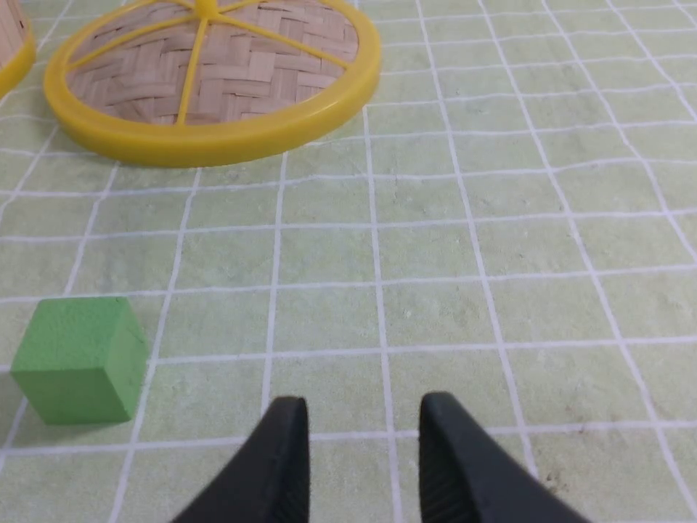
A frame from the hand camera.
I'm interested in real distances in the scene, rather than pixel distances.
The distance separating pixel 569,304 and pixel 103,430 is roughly 20.0 cm.
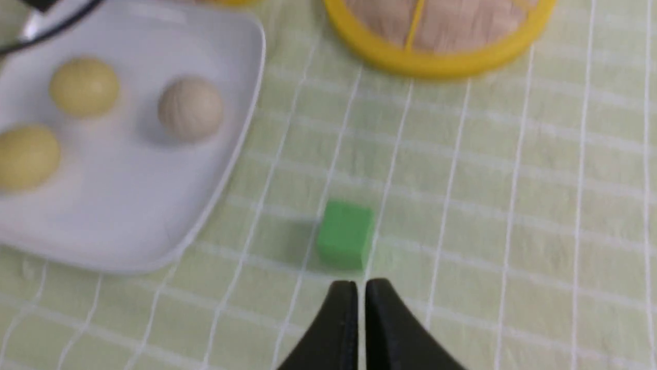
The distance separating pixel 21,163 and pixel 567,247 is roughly 42.0 cm.
